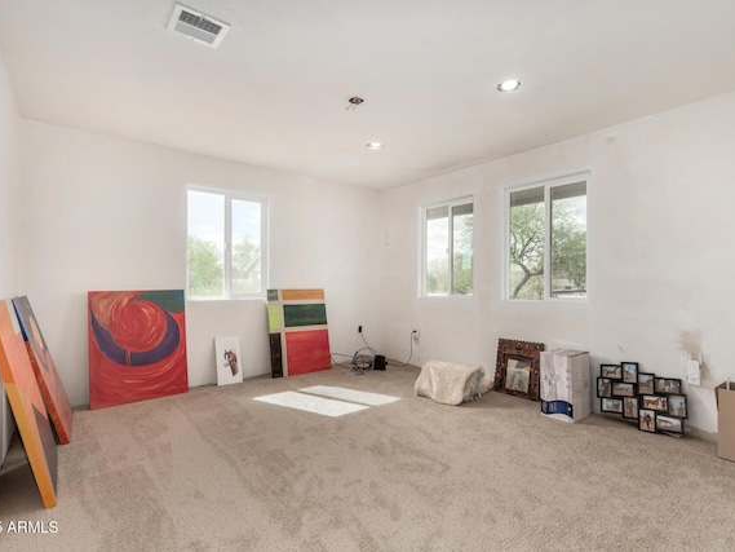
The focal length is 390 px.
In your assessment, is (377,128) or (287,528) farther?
(377,128)

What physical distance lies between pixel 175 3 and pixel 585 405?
162 inches

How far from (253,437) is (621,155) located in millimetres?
3860

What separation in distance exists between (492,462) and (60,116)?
14.6 ft

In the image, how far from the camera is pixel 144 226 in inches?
163

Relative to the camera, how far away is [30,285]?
3588 millimetres

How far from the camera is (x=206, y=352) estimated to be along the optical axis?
4.50 meters

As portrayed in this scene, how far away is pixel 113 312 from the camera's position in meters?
3.89

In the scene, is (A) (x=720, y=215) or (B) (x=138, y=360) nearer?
(A) (x=720, y=215)

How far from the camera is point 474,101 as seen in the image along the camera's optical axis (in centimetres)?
303

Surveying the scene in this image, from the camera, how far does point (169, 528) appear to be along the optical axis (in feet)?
6.26

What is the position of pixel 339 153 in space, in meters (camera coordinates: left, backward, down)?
(0.30, -4.31, -1.34)

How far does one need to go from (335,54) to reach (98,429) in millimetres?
3283

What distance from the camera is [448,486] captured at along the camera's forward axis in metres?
2.23

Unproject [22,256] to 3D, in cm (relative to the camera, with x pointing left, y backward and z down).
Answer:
(302, -354, -17)

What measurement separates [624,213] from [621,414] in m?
1.72

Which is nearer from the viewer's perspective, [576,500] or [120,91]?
[576,500]

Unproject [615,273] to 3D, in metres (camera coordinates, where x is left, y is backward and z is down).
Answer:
(-2.22, -3.44, -0.02)

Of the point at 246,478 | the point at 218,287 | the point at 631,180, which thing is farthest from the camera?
the point at 218,287

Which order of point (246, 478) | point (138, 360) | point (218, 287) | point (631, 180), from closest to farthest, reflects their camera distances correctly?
point (246, 478) < point (631, 180) < point (138, 360) < point (218, 287)

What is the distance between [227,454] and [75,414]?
5.97 feet

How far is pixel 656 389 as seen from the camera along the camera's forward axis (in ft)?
10.1

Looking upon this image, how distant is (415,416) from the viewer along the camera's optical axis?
3.42 metres
